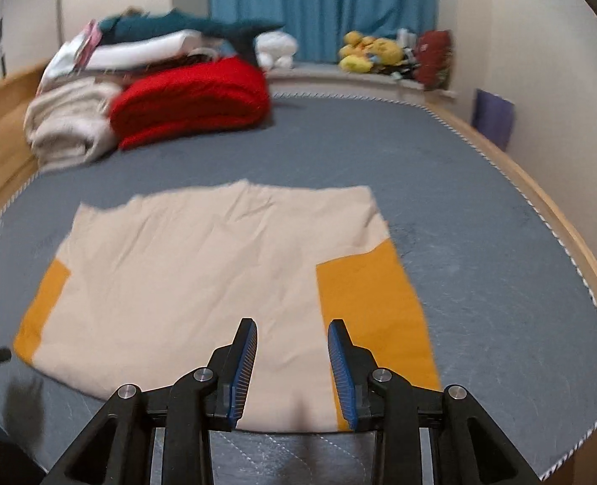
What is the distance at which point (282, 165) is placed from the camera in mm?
619

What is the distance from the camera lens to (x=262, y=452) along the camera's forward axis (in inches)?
7.65

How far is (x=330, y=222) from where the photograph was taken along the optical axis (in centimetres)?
43.2

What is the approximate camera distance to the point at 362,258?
1.242ft

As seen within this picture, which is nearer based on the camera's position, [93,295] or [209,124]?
[93,295]

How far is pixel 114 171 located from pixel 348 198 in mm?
725

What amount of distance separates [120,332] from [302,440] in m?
0.265

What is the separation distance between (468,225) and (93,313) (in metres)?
0.705

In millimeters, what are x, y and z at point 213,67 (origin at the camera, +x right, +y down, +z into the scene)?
(-284, -605, 711)

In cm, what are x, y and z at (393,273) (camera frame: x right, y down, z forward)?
(13.7, 4.3, 35.4)

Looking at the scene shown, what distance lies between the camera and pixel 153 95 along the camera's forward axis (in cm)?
65.6

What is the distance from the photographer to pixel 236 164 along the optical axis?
0.629 meters

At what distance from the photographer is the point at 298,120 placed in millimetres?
891

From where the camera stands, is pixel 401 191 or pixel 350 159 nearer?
pixel 401 191

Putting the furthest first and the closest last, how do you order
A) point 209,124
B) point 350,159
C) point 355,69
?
point 355,69 → point 209,124 → point 350,159

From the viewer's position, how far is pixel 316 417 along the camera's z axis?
0.221 metres

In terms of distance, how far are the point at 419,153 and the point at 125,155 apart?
1.006 meters

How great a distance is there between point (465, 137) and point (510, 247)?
2.204 feet

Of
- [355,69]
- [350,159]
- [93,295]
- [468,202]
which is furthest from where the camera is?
[355,69]

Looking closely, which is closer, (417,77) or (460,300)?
(460,300)

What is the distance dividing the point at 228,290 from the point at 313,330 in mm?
127

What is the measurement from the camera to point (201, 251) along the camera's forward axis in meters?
0.388

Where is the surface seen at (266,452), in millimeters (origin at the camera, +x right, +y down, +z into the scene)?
(-30, 207, 194)
